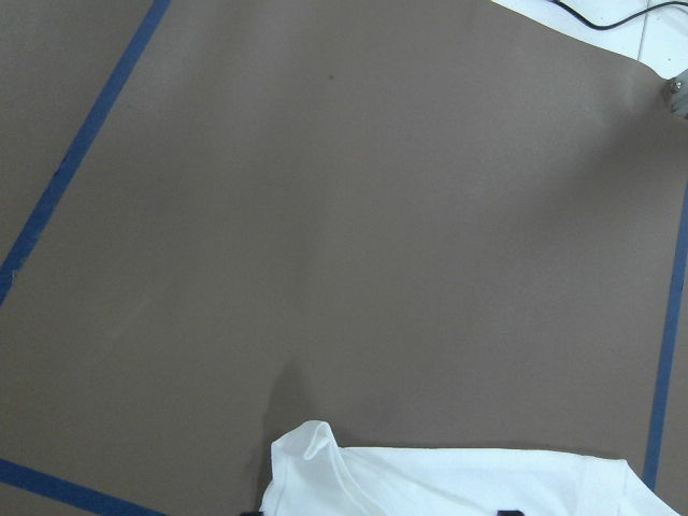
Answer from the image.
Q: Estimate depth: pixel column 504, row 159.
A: The depth is 13.6 inches.
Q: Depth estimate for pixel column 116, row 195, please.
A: Estimated at 11.4 inches.
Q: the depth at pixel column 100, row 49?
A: Close to 12.1 inches.
